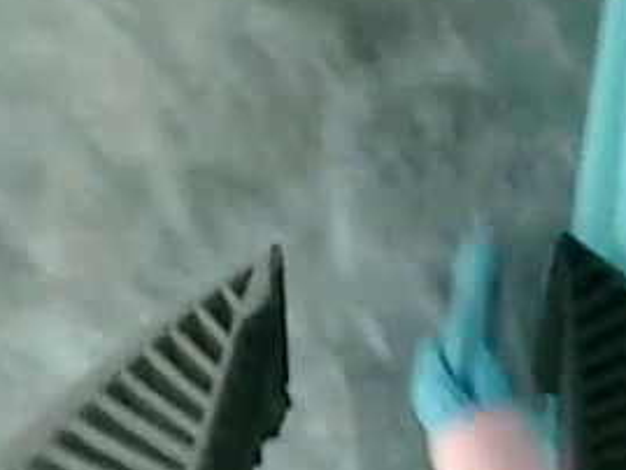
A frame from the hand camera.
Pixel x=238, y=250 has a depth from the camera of 155 mm.
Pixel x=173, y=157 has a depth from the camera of 155 mm.
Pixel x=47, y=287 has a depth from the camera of 163 mm.
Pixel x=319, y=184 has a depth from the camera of 150 mm.
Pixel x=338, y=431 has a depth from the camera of 154 mm.
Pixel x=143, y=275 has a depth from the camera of 159 mm.
